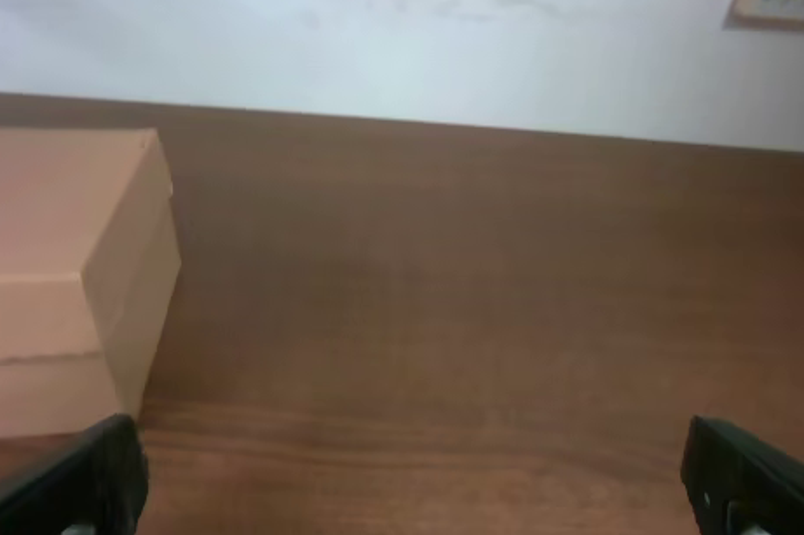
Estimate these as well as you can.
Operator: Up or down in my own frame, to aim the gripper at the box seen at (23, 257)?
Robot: down
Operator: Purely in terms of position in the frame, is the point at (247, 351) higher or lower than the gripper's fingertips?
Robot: higher
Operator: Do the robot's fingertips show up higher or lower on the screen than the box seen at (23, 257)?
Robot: lower
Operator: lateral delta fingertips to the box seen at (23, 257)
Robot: left 157 millimetres
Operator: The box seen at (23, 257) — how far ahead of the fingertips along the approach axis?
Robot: ~125 millimetres
